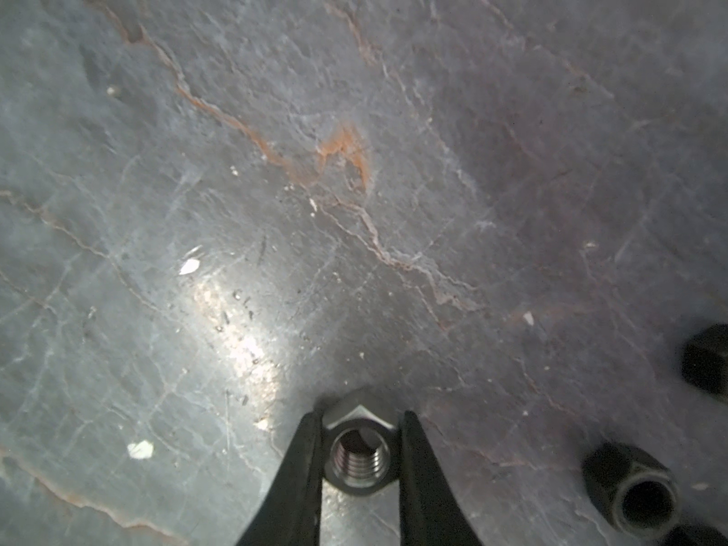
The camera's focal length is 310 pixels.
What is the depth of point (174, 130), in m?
0.092
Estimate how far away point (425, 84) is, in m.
0.091
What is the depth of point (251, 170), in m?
0.093
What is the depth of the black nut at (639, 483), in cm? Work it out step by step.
True size ≈ 2.2 cm
Edge pixels: (602, 515), (662, 465)
Size in the image = sqrt((662 - 602)^2 + (515 - 465)^2) = 78 px
Depth = focal length * true size / size in the image = 310 * 2.2 / 78 = 8.7 cm
